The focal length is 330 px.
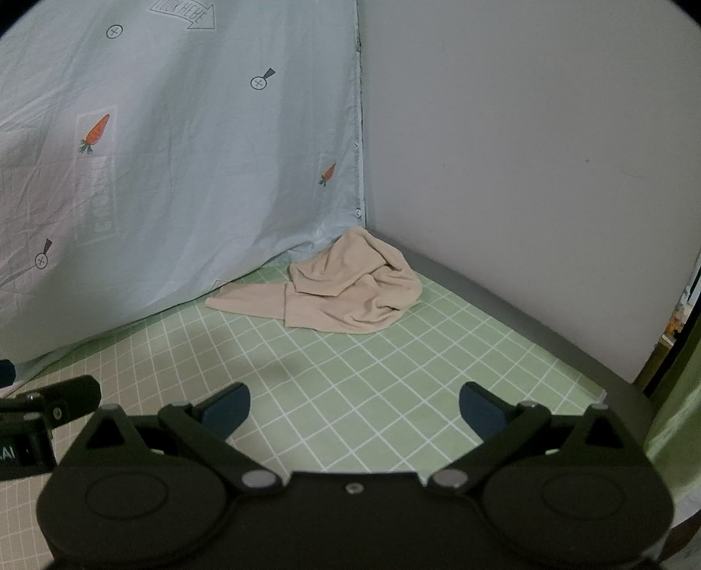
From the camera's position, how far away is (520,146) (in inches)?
16.13

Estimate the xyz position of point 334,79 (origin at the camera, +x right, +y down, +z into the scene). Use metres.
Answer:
(-0.046, -0.463, 0.568)

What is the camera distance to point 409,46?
0.47m

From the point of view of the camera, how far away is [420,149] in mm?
573

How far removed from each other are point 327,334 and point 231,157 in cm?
36.0

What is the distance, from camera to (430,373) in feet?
1.41

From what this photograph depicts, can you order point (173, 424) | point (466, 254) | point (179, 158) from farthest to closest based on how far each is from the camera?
1. point (466, 254)
2. point (179, 158)
3. point (173, 424)

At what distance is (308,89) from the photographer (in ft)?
1.78

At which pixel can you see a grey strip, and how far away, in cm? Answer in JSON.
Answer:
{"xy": [504, 307], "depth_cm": 53.8}

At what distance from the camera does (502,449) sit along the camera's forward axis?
62 millimetres

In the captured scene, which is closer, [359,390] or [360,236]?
[359,390]

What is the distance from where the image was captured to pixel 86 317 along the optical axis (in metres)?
0.45

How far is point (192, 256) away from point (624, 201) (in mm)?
706

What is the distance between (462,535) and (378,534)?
0.043ft

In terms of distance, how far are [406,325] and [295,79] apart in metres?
0.51

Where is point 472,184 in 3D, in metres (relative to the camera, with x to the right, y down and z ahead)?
(0.201, -0.201, 0.516)

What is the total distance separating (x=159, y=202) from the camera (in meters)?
0.47

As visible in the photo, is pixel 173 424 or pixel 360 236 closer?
pixel 173 424
